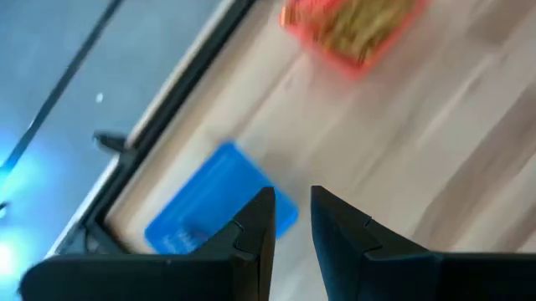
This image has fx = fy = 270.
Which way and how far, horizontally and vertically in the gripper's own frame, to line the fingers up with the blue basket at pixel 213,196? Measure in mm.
Left: 83 mm, down: 117 mm.
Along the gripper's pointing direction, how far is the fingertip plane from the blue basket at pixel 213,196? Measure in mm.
~212 mm.
